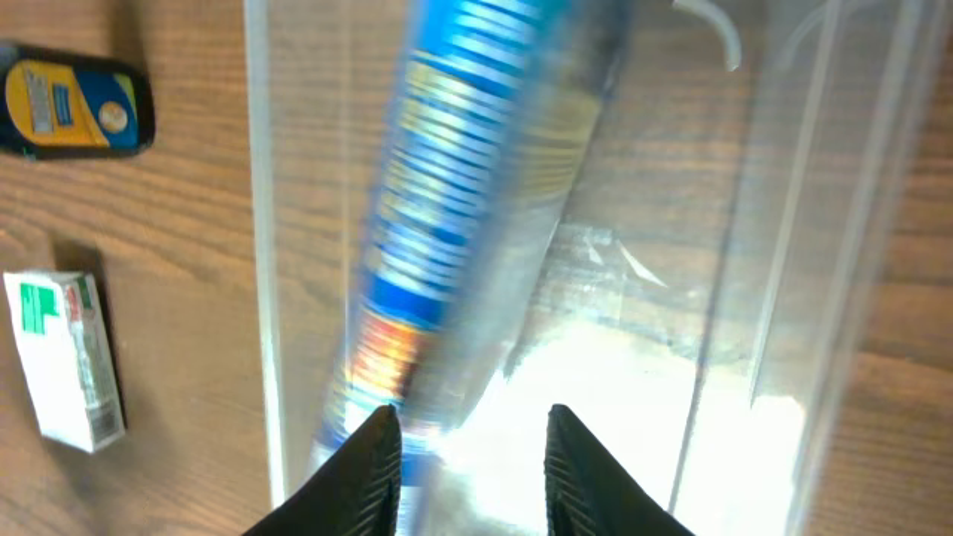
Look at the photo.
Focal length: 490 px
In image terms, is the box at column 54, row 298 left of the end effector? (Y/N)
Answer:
Y
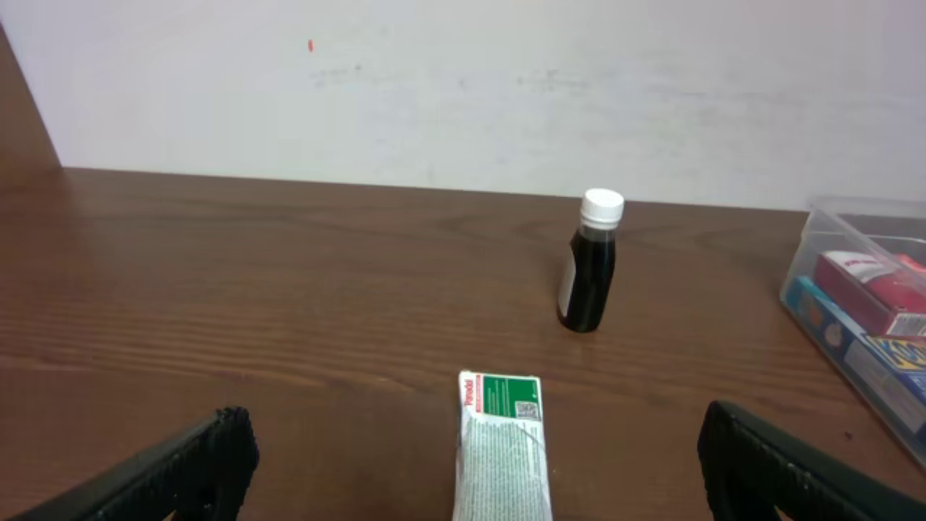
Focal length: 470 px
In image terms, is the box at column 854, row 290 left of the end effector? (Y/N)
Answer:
N
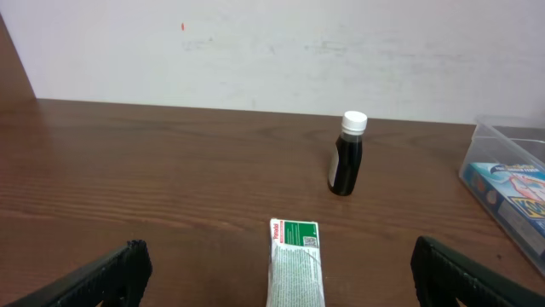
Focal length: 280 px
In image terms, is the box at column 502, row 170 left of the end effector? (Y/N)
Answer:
N
